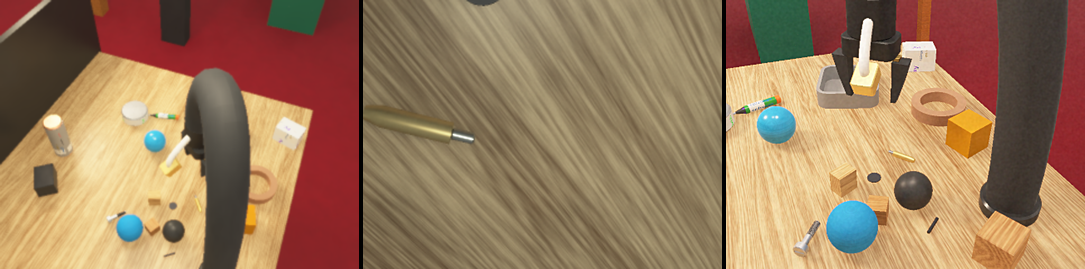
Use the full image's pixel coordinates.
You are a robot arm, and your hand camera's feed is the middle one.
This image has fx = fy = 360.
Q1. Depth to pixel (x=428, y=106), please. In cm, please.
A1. 17 centimetres.

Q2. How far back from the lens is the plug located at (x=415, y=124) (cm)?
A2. 16 centimetres.

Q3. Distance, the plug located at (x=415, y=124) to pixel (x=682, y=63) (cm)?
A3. 12 centimetres.

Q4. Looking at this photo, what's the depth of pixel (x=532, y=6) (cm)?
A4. 16 centimetres.

